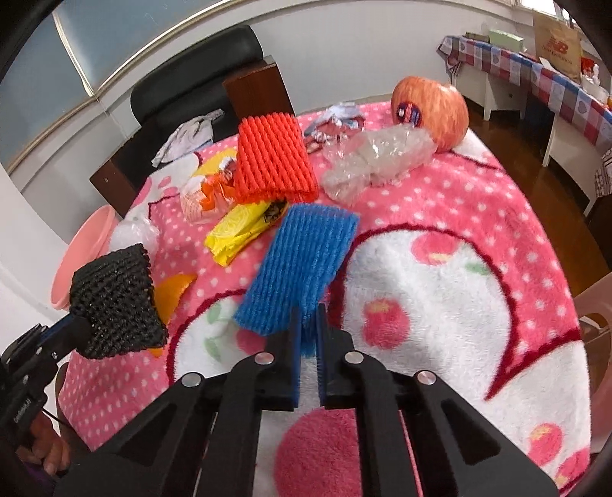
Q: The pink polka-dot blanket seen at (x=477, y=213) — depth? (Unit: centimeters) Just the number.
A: 14.4
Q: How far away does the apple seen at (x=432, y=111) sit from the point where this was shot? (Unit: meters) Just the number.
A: 0.157
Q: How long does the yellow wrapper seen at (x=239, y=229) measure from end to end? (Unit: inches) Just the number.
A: 2.5
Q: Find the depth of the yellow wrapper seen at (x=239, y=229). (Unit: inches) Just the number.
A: 7.0
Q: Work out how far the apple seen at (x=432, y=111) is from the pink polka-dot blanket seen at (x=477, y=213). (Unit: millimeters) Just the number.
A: 96
